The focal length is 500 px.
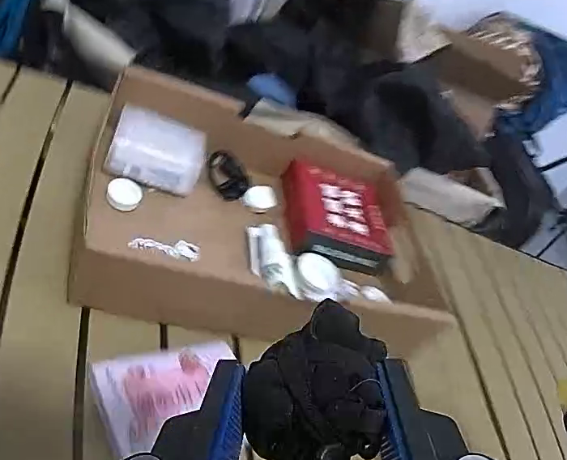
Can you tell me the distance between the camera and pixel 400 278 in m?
0.49

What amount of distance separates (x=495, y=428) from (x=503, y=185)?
1.642ft

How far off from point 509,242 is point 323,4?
546mm

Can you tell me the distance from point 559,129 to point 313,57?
92.0 centimetres

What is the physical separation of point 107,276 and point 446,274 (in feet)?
1.44

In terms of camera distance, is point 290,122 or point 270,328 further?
point 290,122

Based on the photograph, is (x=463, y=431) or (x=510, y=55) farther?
(x=510, y=55)

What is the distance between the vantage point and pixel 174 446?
0.276ft

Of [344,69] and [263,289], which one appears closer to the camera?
[263,289]

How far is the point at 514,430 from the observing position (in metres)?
0.47

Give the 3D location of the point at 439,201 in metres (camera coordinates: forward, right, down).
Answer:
(0.740, 0.238, -0.045)

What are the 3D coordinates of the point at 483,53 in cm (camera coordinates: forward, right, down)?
(88.5, 38.8, -35.2)

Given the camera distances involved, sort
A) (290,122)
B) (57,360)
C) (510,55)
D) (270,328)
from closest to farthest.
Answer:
(57,360)
(270,328)
(290,122)
(510,55)

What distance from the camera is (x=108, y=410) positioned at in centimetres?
27.2

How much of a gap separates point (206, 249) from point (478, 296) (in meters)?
0.38

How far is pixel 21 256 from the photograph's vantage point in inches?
12.67

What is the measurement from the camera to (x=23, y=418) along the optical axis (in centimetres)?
25.2

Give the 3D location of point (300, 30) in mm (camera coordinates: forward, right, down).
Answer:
(815, 26, -344)

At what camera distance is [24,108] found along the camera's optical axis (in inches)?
16.32

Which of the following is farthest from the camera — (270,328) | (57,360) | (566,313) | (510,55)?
(510,55)

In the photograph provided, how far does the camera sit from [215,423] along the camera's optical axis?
3.52 inches

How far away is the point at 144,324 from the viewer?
1.122 feet

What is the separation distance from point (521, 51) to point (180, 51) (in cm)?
79.2
